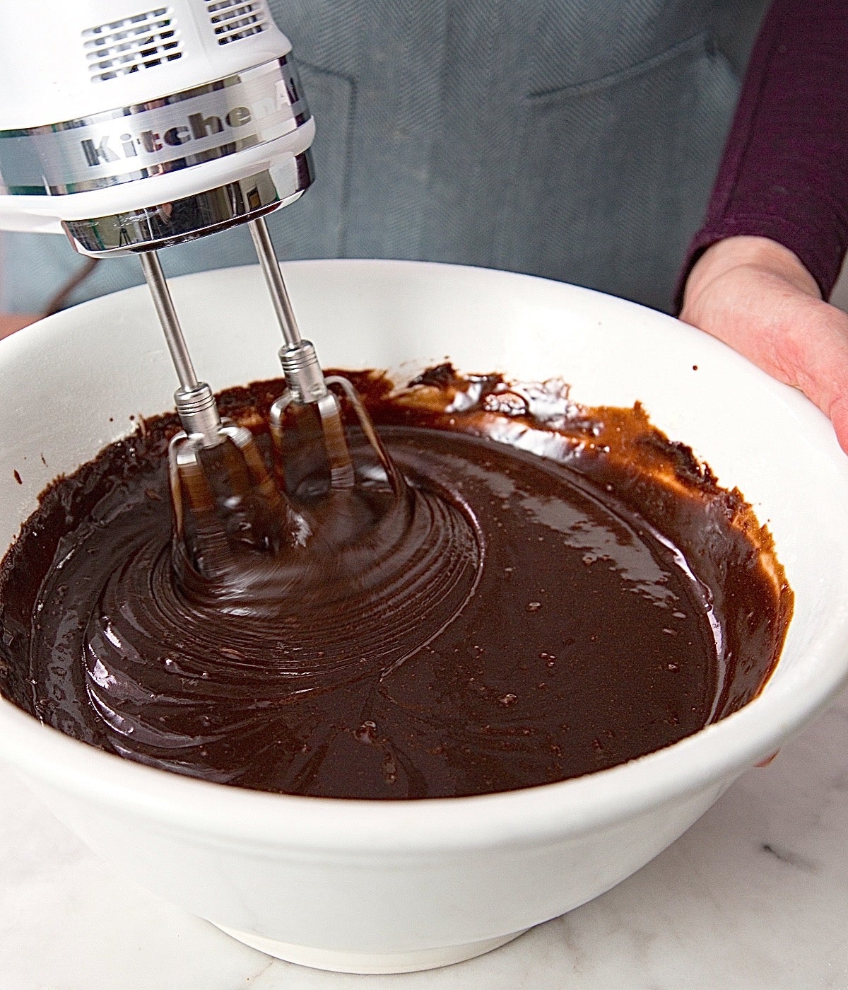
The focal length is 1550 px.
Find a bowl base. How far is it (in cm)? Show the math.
Position in the image: (367, 957)
Edges: (213, 922), (521, 933)
Size in the image = √((521 - 213)² + (933 - 922)²) = 308 px
Actual size ≈ 10.3 cm
Depth = focal length × actual size / size in the image = 1550 × 10.3 / 308 = 51.8 cm
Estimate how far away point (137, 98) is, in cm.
49.1
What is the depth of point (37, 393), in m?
0.671
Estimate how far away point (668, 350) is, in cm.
68.9
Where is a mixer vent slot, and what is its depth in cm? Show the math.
Position in the image: (131, 44)
Edges: (87, 59), (177, 31)
Size in the image = √((177 - 87)² + (59 - 31)²) = 94 px
Actual size ≈ 3.0 cm
Depth = focal length × actual size / size in the image = 1550 × 3.0 / 94 = 49.5 cm
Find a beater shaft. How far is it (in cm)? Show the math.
Position in the image: (189, 389)
Edges: (145, 252), (209, 445)
Size in the image = √((209 - 145)² + (445 - 252)²) = 203 px
Actual size ≈ 7.9 cm
Depth = focal length × actual size / size in the image = 1550 × 7.9 / 203 = 60.3 cm
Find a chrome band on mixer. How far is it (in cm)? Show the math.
Position in the image: (193, 213)
Edges: (74, 247), (311, 177)
Size in the image = √((311 - 74)² + (247 - 177)²) = 247 px
Actual size ≈ 8.4 cm
Depth = focal length × actual size / size in the image = 1550 × 8.4 / 247 = 52.7 cm
